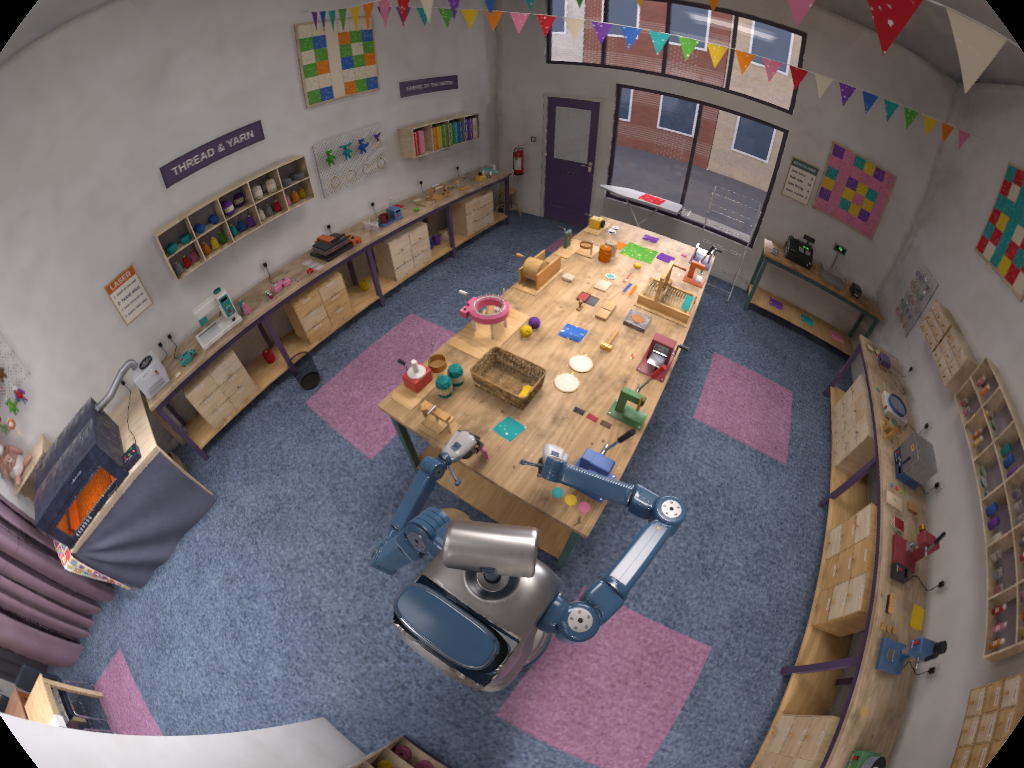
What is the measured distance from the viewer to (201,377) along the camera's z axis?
2365 mm

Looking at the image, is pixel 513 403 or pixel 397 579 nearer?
pixel 513 403

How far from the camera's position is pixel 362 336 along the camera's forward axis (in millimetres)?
3618

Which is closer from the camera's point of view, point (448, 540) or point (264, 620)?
point (448, 540)

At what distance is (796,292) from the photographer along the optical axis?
3806mm

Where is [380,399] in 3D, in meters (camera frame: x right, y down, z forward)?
(-1.146, 0.135, 3.065)

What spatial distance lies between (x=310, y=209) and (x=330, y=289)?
0.912 m

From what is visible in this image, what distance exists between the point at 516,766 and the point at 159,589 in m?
3.041

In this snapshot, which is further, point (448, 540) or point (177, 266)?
point (177, 266)

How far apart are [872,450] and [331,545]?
428.8 centimetres

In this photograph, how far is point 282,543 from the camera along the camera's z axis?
216.5 centimetres

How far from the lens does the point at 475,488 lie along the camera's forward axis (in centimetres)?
236.4

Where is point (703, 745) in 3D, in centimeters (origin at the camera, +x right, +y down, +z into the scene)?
(117.6, 222.0, 123.9)

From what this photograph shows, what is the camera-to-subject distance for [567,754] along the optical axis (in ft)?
4.346

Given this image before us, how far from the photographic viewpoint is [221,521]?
220.8 centimetres

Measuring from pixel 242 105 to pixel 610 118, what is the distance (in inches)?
166.06

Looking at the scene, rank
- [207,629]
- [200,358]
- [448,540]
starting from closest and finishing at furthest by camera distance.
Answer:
1. [448,540]
2. [207,629]
3. [200,358]

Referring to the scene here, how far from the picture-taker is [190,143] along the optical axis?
1.683m

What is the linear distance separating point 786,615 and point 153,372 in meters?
5.088

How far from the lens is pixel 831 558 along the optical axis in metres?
1.740

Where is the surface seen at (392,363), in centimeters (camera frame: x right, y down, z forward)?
(-113.0, -19.4, 335.1)

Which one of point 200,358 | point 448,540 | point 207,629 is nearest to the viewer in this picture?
point 448,540

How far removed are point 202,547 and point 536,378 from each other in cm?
299.0
